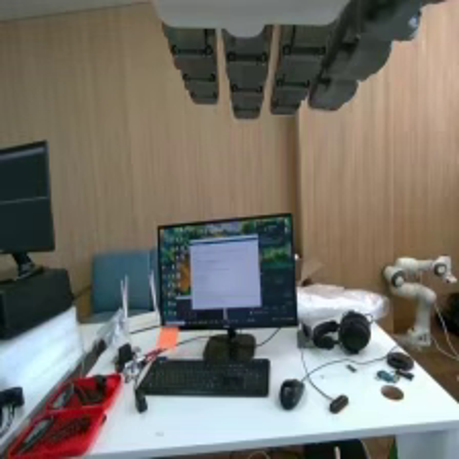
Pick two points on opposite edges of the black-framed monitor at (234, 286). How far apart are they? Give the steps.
Actual size ≈ 53.1 cm
Edge pixels: (161, 290), (294, 284)
Apparent size = √((294 - 161)² + (290 - 284)²) = 133 px
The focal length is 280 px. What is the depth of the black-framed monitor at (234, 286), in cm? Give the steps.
Depth = focal length · actual size / apparent size = 280 · 53.1 / 133 = 111.8 cm
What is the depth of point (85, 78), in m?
2.786
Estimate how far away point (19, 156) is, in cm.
111.8
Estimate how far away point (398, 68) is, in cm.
262.9
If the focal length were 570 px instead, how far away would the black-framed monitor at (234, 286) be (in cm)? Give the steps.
Depth = focal length · actual size / apparent size = 570 · 53.1 / 133 = 227.6 cm
